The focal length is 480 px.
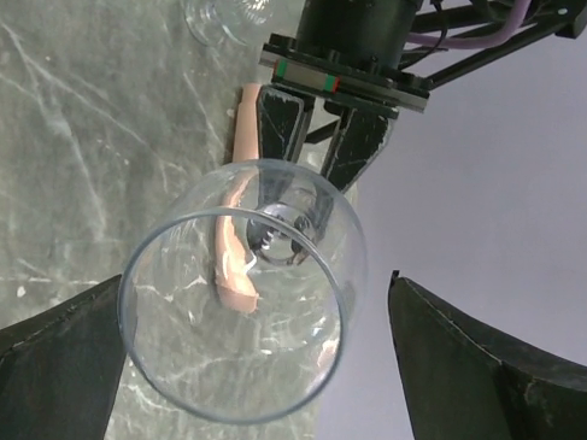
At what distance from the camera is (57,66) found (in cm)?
33.3

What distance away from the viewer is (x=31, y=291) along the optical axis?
12.97 inches

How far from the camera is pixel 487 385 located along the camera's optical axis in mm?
80

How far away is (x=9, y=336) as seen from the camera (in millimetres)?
92

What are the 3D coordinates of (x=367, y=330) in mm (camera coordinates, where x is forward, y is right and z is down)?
(662, 102, 155)

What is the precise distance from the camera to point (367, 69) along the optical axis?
227 mm

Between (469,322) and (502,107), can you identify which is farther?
(502,107)

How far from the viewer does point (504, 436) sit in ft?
0.241

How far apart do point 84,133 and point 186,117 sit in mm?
104

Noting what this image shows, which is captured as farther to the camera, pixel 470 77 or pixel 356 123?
pixel 470 77

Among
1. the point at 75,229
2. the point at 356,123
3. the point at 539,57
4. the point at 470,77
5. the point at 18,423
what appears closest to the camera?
the point at 18,423

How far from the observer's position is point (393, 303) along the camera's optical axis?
14.7cm

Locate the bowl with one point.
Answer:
(244, 304)

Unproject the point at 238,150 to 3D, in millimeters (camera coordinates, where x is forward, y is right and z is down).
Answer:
(473, -55, -70)

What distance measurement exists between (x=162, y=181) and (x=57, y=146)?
0.324 ft

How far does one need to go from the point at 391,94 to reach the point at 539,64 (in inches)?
18.93

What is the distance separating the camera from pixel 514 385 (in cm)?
7.1

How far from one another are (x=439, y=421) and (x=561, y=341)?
1.708 feet
